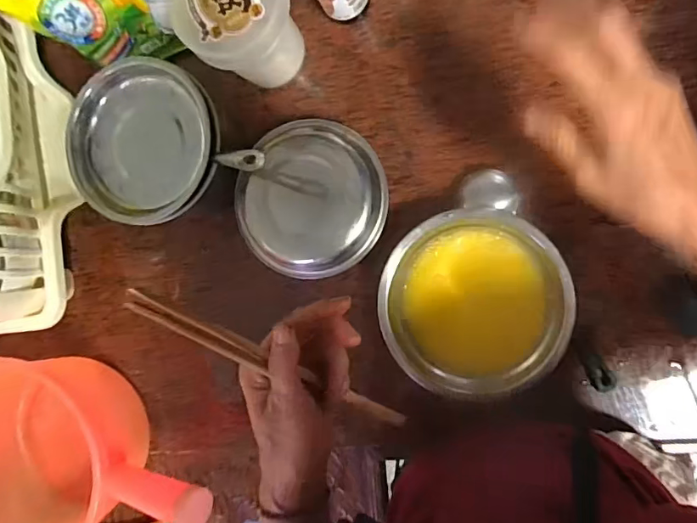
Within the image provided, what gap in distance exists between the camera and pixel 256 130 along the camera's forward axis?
0.571 meters

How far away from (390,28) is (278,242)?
258mm

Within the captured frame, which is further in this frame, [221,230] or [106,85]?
[221,230]

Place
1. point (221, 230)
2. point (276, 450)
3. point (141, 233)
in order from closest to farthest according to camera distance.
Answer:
point (276, 450) < point (141, 233) < point (221, 230)

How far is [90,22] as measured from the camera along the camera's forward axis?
1.709 feet

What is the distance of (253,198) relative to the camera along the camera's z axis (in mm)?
495

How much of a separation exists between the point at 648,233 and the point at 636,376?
259 mm

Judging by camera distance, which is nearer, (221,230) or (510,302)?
(510,302)

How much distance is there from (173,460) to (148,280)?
21.2 cm

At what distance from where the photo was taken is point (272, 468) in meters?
0.324

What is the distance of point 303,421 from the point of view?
1.054 feet

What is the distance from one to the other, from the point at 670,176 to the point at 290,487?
0.962 feet

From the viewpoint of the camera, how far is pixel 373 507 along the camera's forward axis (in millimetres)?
517

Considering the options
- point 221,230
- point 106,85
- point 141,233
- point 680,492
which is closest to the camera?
point 680,492

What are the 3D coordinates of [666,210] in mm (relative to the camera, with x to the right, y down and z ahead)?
(178, -29, 263)

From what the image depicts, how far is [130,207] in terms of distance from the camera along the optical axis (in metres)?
0.501

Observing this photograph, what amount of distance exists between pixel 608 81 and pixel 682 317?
1.028ft

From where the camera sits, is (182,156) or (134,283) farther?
(134,283)

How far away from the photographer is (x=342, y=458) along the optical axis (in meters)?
0.521

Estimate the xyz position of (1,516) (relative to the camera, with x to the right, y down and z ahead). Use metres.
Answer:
(-0.409, 0.303, 0.630)

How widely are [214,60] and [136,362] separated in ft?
1.189

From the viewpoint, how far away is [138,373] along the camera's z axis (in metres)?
0.615

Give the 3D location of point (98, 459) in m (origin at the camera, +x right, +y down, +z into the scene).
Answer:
(-0.230, 0.184, 0.483)
